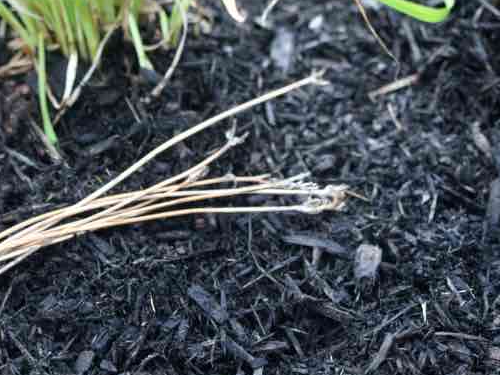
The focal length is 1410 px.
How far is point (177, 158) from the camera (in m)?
0.887
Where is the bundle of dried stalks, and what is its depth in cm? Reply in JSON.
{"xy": [82, 222], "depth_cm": 85.0}
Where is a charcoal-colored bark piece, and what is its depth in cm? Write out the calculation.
Location: (316, 243)
Edge pixels: (281, 235), (349, 252)
Size in pixels = sqrt((349 - 281)**2 + (252 - 235)**2) = 70 px
Real size ~ 4.2 cm
Depth = focal length * real size / size in pixels = 1410 * 4.2 / 70 = 84.6 cm
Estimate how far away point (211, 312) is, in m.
0.827
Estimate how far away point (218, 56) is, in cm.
95.0
